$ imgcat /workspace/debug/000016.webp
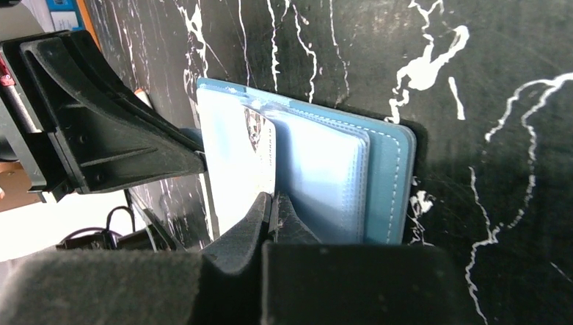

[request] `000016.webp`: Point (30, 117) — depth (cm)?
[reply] Seen from the camera, point (30, 117) lies at a depth of 18.5cm.
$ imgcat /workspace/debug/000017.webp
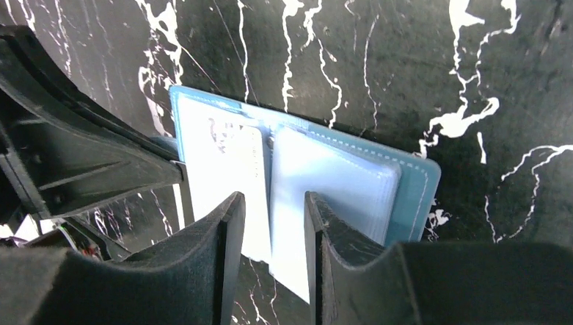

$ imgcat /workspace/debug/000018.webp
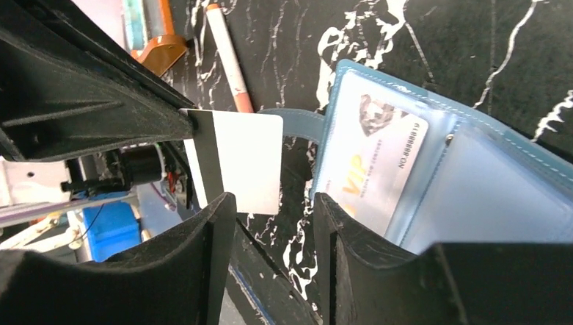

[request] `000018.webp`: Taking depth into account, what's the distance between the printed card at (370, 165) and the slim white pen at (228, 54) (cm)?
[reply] The distance of the printed card at (370, 165) from the slim white pen at (228, 54) is about 17.8cm.
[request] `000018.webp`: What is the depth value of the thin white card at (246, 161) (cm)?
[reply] The thin white card at (246, 161) has a depth from the camera of 17.7cm.
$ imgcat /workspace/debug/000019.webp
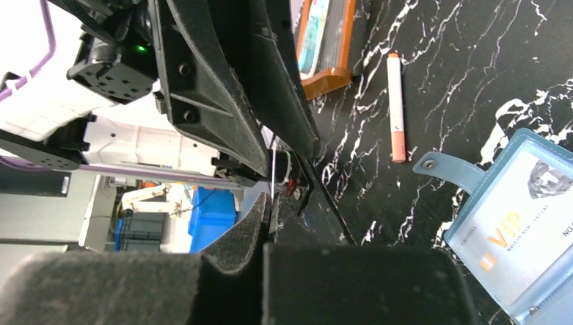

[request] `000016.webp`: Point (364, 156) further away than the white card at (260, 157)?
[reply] No.
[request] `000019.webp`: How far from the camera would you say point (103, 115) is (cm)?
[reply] Point (103, 115) appears at a camera distance of 47.2cm.
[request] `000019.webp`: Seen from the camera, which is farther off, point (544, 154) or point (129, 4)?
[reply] Ranking point (544, 154) and point (129, 4) by depth, the farther comes out as point (129, 4).
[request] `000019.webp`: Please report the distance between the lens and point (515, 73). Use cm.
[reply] In camera coordinates, point (515, 73) has a depth of 22.5cm.
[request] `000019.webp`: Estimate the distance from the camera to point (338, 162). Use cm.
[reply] Point (338, 162) sits 44.4cm from the camera.
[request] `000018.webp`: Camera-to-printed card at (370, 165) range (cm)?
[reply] The z-distance from the camera to the printed card at (370, 165) is 17.7cm.
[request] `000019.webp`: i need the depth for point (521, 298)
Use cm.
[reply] Point (521, 298) appears at a camera distance of 19.2cm.
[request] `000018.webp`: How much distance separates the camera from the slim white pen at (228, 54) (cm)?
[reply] Seen from the camera, the slim white pen at (228, 54) lies at a depth of 28.7cm.
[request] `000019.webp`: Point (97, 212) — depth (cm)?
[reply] The photo places point (97, 212) at a depth of 96.7cm.
